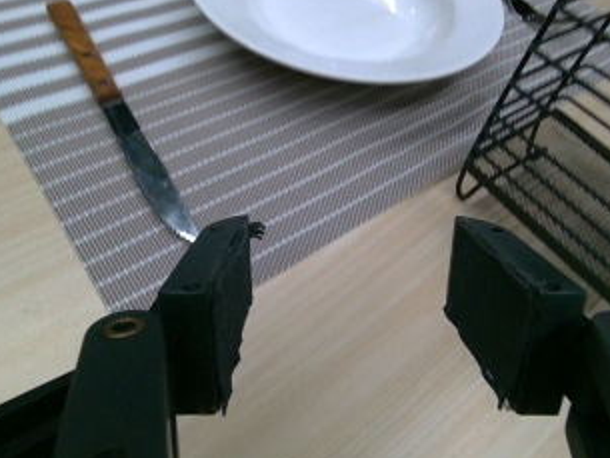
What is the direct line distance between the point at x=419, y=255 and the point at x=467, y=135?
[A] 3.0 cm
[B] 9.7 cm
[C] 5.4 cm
B
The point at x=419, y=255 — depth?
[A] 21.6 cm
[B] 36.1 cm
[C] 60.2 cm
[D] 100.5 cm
A
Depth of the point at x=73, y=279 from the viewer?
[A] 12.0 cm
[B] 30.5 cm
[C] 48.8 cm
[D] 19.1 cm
D
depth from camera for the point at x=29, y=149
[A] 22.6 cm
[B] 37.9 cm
A
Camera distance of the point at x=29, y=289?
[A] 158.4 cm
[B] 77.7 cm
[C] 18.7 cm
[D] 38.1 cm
C
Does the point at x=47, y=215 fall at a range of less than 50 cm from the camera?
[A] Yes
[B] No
A
